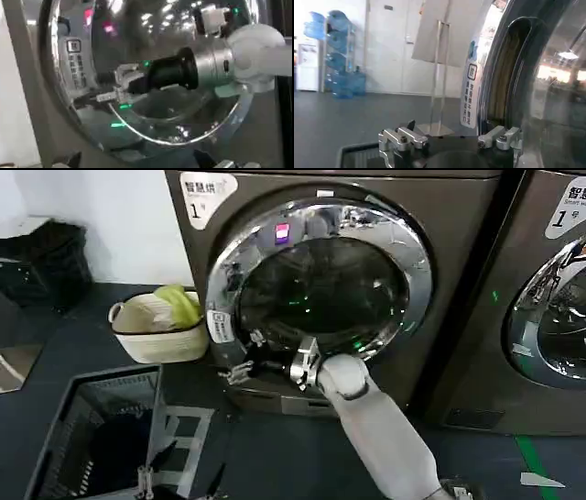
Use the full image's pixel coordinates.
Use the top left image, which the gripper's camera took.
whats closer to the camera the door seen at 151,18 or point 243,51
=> Point 243,51 is the nearer one.
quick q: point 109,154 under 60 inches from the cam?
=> Yes
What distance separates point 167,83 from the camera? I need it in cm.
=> That's 44.2 centimetres.
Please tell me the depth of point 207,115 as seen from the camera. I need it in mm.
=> I'd say 672 millimetres.
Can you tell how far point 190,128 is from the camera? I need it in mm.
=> It's roughly 659 millimetres from the lens.
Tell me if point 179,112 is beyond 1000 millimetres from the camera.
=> No
